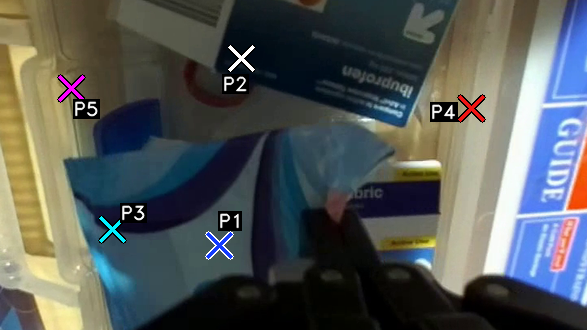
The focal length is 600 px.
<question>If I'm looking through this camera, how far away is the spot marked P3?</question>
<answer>6.9 inches.</answer>
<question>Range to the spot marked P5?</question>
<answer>9.2 inches.</answer>
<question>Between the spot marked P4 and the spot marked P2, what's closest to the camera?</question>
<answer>The spot marked P2.</answer>
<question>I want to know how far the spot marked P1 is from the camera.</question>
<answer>6.8 inches.</answer>
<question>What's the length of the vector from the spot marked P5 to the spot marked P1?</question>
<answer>4.2 inches.</answer>
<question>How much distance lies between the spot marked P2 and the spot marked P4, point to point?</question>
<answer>4.0 inches.</answer>
